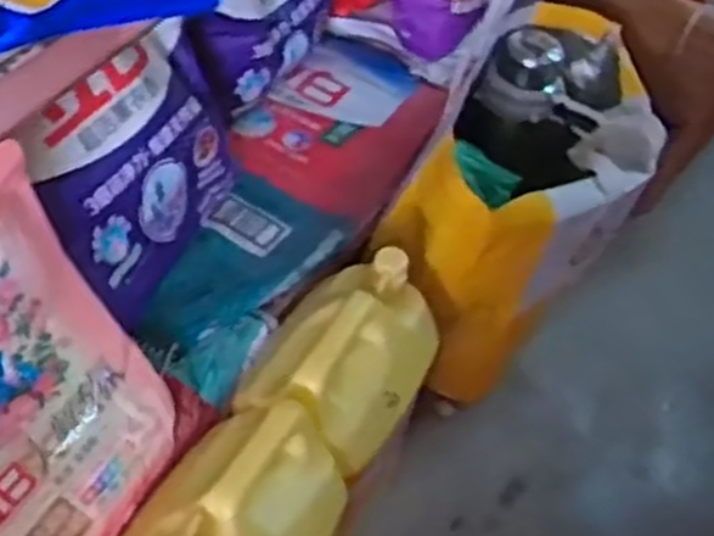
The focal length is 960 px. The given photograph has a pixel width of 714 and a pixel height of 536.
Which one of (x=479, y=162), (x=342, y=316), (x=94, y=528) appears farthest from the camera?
(x=479, y=162)

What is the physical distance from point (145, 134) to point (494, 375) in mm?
450

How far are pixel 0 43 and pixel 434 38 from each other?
2.467ft

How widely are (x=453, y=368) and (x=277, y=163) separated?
283 millimetres

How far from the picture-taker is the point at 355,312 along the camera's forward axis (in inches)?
31.25

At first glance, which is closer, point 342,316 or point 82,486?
point 82,486

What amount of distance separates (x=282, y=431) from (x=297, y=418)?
0.018 metres

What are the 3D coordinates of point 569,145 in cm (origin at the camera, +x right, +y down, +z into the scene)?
(23.1, -13.3, 108.9)

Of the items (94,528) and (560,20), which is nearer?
(94,528)

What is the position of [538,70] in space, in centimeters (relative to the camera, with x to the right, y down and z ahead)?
(19.4, -21.4, 107.9)

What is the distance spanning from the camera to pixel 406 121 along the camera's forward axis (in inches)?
42.90

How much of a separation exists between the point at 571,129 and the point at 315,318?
0.466 metres

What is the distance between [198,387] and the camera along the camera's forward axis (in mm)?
827

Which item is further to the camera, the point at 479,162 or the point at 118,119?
the point at 479,162

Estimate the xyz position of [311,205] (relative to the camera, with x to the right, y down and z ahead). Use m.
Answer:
(-0.047, -0.063, 0.983)

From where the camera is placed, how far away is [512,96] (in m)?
1.091

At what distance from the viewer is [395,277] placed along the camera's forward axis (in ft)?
2.767

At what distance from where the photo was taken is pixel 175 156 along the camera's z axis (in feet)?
2.921

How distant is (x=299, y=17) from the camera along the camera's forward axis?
1.056 meters

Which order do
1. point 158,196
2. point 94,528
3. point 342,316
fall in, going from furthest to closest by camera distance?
1. point 158,196
2. point 342,316
3. point 94,528

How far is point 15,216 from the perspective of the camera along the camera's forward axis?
27.60 inches

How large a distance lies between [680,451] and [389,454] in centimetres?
34.9

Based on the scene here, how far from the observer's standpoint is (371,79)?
114.5 centimetres
